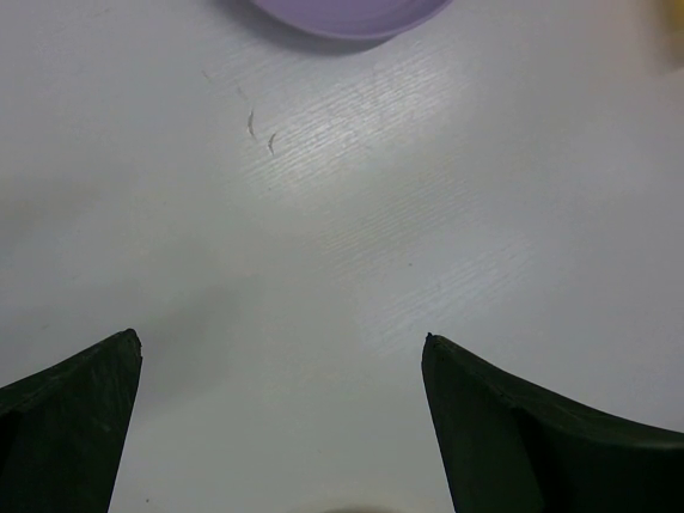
Is the lilac plate at <331, 18> further left than the gripper is? Yes or no?
No
How far ahead of the fingertips is the lilac plate at <331, 18>, measured along the gripper's pointing direction in centimetres?
22.6 cm more.
